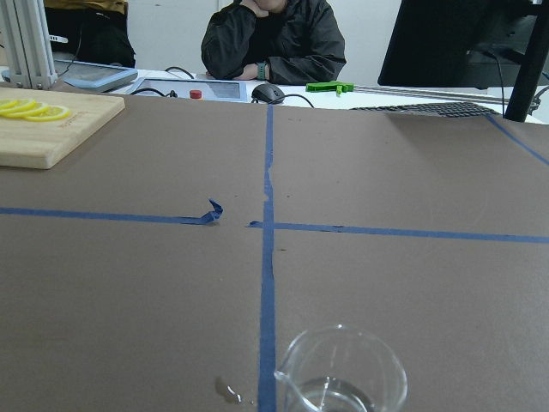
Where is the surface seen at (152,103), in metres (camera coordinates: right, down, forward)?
(-0.207, -0.170, 0.666)

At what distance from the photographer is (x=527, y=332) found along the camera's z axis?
0.901 ft

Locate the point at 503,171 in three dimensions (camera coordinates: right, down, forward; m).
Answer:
(0.303, -0.044, 0.527)

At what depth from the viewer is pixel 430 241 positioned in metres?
0.366

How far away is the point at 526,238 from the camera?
38.4 cm

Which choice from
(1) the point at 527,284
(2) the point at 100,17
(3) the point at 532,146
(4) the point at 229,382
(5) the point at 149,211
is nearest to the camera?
(4) the point at 229,382

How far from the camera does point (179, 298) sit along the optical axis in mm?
278

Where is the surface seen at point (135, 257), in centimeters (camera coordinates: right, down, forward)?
(-11.0, 4.2, 31.2)

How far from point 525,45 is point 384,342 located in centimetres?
81.6

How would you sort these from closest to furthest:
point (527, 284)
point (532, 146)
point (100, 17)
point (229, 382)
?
1. point (229, 382)
2. point (527, 284)
3. point (532, 146)
4. point (100, 17)

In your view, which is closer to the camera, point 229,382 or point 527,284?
point 229,382

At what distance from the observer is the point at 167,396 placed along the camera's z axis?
21.3cm

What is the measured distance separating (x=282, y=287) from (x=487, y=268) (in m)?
0.180

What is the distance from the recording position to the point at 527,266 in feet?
1.129

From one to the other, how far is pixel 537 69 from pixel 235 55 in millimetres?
840

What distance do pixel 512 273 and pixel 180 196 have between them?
0.312 meters

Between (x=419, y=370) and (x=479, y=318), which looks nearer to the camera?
(x=419, y=370)

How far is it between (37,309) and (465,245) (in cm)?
34.8

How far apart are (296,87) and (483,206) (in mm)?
937

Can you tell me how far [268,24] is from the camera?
1337mm

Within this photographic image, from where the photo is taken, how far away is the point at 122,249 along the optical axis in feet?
1.052

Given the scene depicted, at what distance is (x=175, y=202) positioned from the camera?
0.391 m

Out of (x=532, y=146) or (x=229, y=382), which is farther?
(x=532, y=146)
